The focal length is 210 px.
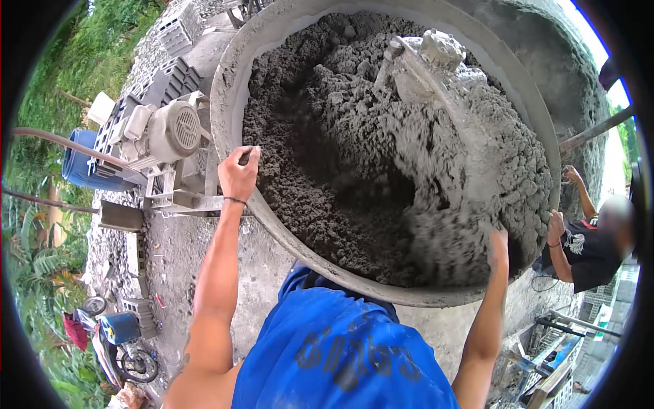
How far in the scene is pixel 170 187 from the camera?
78.8 cm

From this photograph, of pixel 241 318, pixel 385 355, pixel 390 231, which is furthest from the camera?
pixel 241 318

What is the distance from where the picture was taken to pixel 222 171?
1.195ft

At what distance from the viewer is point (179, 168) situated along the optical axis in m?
0.84

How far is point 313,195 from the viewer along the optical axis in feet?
2.18

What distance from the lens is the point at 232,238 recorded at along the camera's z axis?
37.3 cm

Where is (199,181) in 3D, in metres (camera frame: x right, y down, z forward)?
(-0.784, -0.190, 1.158)

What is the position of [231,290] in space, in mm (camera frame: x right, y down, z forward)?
(-169, 144, 342)

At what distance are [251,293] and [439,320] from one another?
1.56 m

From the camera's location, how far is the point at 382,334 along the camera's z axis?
0.28m

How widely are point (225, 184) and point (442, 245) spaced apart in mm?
581

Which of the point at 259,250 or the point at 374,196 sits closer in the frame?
the point at 374,196

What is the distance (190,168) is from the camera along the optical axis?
1.09m

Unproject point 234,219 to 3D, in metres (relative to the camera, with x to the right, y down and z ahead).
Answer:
(-0.170, 0.015, 0.375)

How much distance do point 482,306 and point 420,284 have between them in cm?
24.3

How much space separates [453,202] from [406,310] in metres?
1.10

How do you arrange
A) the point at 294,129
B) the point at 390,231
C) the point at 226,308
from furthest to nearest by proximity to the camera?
the point at 294,129
the point at 390,231
the point at 226,308

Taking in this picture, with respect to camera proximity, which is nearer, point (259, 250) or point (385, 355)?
point (385, 355)

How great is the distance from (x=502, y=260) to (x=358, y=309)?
355 mm

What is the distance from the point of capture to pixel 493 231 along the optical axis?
0.39 m

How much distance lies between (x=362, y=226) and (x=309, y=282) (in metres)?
0.27

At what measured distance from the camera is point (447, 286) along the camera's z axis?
533 mm

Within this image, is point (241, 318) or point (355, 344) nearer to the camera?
point (355, 344)
